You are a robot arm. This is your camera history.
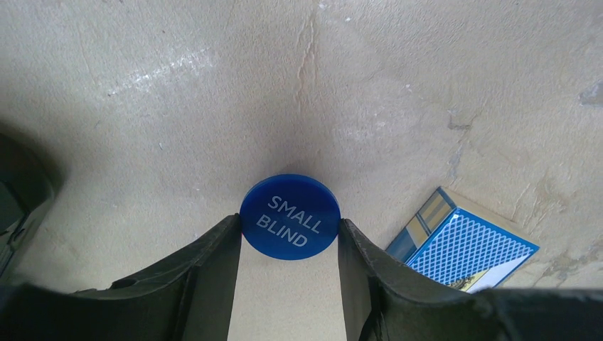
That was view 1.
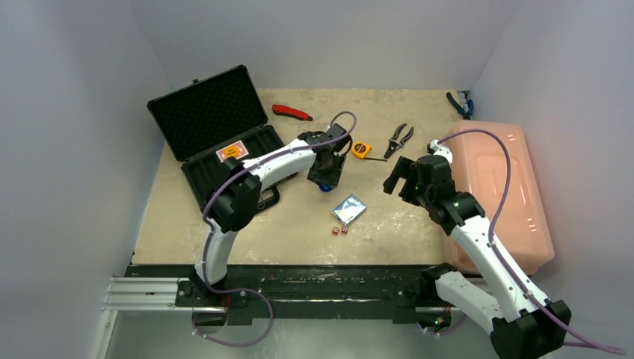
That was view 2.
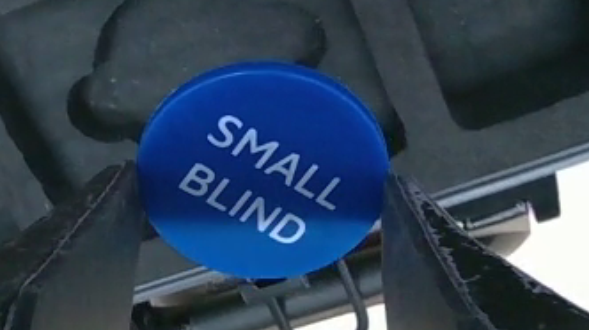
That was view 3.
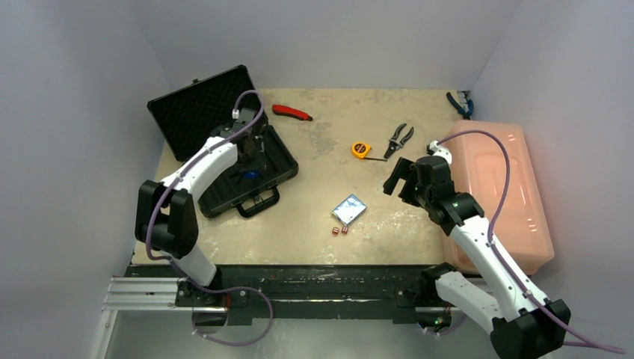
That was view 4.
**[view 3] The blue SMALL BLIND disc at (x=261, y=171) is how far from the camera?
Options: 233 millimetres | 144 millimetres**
144 millimetres

